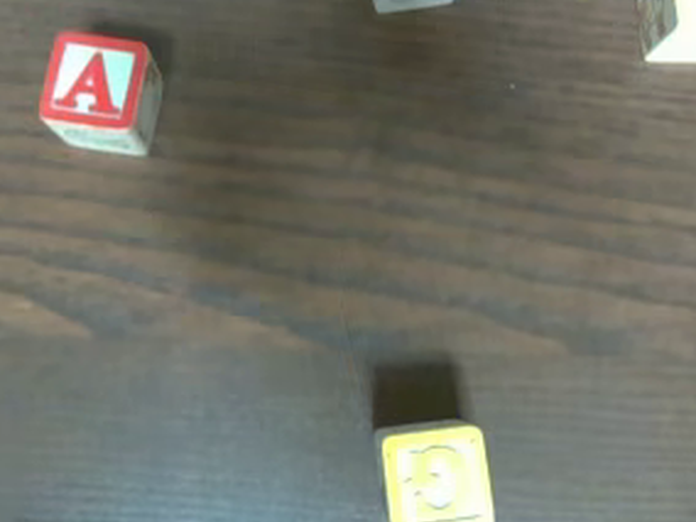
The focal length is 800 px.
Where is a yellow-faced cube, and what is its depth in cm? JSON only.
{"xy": [432, 454], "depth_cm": 23.2}
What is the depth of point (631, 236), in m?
0.280
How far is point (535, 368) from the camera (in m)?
0.269
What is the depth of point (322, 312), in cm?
26.9
